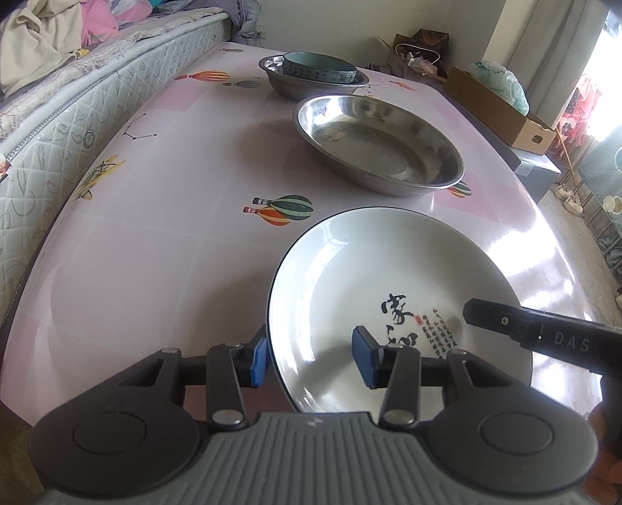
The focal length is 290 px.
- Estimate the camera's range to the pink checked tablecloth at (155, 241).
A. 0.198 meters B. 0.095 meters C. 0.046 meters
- A. 0.198 meters
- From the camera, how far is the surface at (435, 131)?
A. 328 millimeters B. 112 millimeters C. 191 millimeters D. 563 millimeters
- A. 328 millimeters
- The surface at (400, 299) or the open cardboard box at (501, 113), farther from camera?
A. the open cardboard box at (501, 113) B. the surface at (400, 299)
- A. the open cardboard box at (501, 113)
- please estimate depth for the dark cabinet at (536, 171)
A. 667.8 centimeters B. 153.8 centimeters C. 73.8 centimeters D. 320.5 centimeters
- C. 73.8 centimeters
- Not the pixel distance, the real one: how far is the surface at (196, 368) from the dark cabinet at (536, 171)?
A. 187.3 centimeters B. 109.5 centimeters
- B. 109.5 centimeters
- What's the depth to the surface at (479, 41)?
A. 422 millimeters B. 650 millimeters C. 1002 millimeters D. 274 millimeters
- C. 1002 millimeters
